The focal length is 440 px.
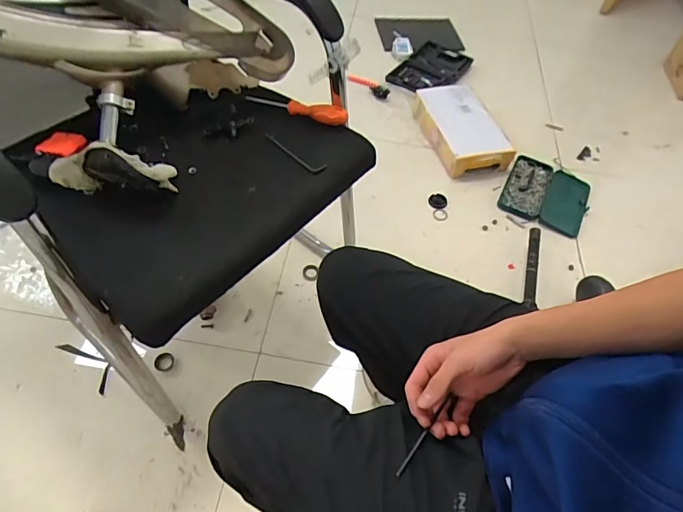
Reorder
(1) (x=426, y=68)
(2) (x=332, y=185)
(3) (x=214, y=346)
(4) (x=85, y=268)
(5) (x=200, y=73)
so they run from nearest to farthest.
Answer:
(4) (x=85, y=268), (2) (x=332, y=185), (5) (x=200, y=73), (3) (x=214, y=346), (1) (x=426, y=68)

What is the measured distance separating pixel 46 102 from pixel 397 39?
1346 mm

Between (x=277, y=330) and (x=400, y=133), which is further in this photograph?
(x=400, y=133)

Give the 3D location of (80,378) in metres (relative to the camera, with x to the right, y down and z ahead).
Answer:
(-0.555, 0.261, 0.942)

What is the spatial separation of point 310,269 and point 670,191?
1197mm

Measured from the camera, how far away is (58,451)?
0.857 metres

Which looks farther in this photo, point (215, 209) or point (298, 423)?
point (215, 209)

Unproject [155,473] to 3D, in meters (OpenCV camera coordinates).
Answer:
(-0.356, 0.416, 0.849)

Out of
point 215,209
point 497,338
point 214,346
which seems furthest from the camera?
point 214,346

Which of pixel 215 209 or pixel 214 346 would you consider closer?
pixel 215 209

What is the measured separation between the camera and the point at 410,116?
1.511 meters

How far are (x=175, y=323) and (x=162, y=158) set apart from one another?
28.9cm

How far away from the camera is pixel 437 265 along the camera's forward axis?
1220 millimetres

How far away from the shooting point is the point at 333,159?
0.715 m

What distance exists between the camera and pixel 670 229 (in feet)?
4.403

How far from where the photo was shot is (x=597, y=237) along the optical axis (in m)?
1.289

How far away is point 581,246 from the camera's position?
4.156 feet

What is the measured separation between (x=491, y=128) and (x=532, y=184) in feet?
0.742

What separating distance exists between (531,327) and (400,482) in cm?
19.7

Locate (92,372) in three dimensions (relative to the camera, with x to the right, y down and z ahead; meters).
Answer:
(-0.532, 0.248, 0.949)

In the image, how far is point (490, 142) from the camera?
1.375m

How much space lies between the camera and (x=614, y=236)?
1.299 m

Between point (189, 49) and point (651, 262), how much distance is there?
130.9cm
